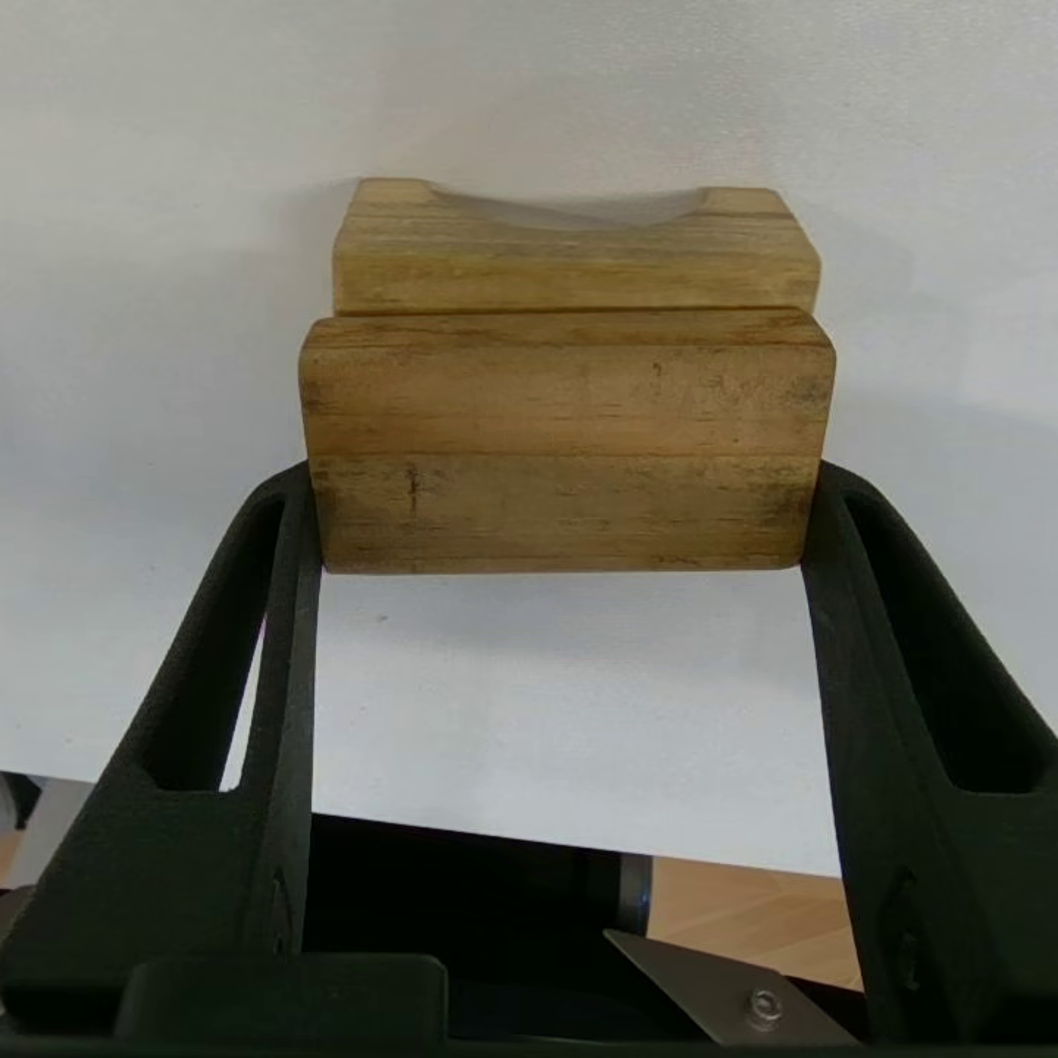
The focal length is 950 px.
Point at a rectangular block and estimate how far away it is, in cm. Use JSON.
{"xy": [569, 443], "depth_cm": 12.4}
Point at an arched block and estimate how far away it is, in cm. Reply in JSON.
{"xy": [573, 249], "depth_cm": 12.6}
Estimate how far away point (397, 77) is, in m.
0.124
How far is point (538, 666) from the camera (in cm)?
18.4
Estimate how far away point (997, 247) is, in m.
0.134
